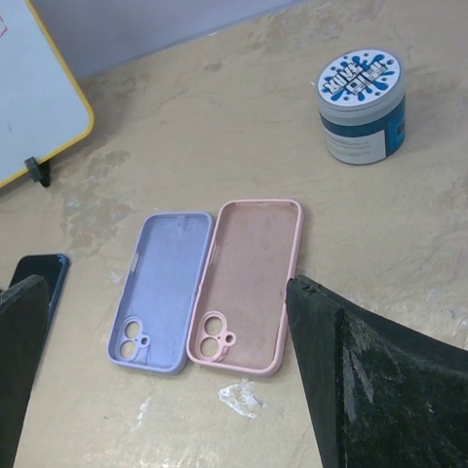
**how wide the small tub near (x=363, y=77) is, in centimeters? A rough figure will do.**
Roughly 6 centimeters

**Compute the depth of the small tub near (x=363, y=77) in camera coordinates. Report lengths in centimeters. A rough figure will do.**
Roughly 32 centimeters

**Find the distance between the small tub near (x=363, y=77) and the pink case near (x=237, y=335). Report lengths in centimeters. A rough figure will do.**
Roughly 22 centimeters

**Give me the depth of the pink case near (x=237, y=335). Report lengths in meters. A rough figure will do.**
Roughly 0.34 meters

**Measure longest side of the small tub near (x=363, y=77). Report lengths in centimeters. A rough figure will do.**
Roughly 9 centimeters

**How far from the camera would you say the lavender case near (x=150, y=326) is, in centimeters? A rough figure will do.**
Roughly 37 centimeters

